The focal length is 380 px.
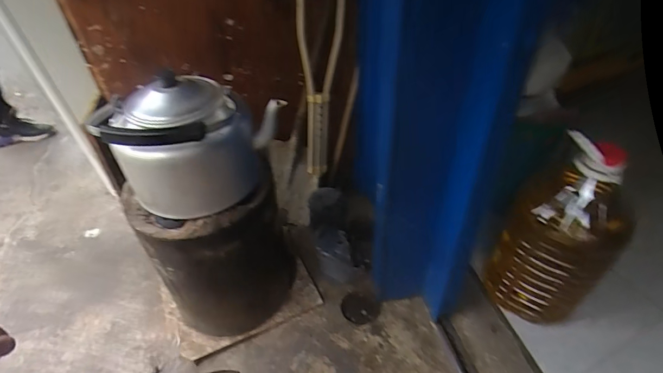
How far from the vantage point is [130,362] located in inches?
43.65

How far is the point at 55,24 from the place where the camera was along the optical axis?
3.413ft

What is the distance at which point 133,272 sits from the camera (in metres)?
1.37

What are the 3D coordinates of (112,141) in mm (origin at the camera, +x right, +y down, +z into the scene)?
(-403, -83, 706)

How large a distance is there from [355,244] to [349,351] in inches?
15.24

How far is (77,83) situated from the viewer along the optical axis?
1112 mm

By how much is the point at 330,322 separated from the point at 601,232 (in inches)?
29.41

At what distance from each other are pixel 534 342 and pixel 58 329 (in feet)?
4.72

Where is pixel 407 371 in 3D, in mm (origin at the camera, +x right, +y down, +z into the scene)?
(209, 505, 1049)

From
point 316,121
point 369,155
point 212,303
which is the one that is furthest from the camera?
point 369,155

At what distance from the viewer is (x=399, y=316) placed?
1148 millimetres

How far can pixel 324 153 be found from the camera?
54.98 inches

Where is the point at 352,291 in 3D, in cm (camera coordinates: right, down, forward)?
(6.6, 33.2, 120.6)

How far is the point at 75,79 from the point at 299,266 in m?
0.88

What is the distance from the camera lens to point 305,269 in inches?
51.65

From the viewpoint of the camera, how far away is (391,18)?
1021 mm

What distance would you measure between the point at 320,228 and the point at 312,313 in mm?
274

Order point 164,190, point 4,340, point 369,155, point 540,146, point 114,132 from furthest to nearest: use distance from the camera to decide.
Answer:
point 369,155 → point 540,146 → point 164,190 → point 114,132 → point 4,340

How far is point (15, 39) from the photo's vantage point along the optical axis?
1.09 m

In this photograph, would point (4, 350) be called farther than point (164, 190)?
No

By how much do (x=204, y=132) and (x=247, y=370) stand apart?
2.276ft

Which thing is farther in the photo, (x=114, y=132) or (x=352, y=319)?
(x=352, y=319)

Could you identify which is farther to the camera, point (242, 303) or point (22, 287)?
point (22, 287)
